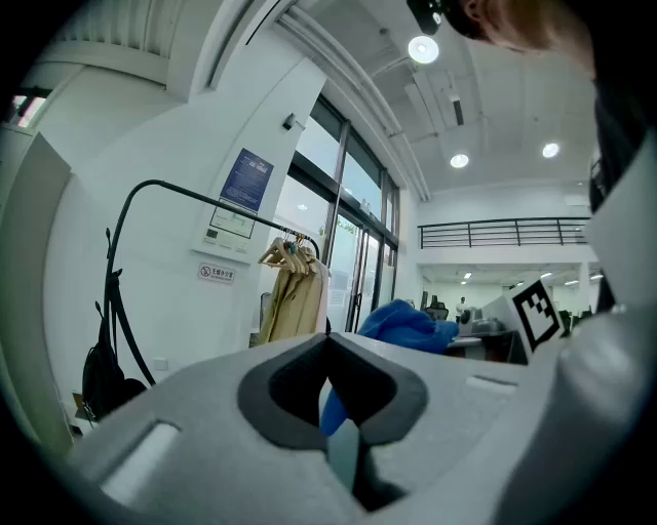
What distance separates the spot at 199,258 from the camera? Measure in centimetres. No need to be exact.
84 cm.
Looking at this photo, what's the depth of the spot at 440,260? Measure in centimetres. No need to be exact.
408 cm.
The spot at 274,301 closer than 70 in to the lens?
Yes.
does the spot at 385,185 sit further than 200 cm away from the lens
Yes.
